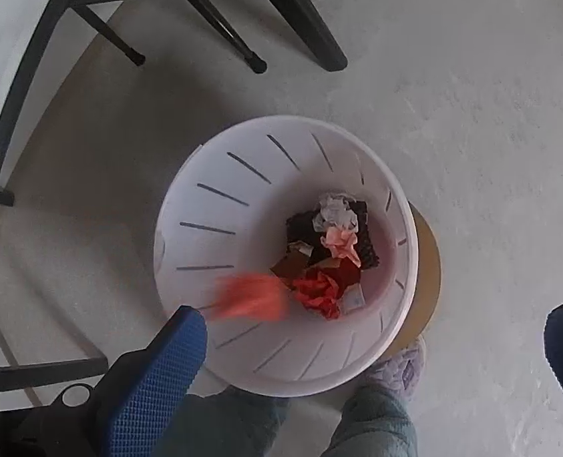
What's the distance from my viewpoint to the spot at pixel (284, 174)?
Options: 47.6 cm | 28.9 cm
47.6 cm
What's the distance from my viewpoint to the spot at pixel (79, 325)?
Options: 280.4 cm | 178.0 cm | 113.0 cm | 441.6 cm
113.0 cm
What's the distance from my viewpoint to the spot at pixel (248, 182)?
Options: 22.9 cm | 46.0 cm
46.0 cm
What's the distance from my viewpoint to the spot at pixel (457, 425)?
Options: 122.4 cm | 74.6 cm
74.6 cm
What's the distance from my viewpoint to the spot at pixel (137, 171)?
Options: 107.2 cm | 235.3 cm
107.2 cm
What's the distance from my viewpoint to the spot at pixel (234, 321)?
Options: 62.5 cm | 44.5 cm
44.5 cm
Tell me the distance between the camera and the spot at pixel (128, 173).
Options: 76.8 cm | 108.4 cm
108.4 cm
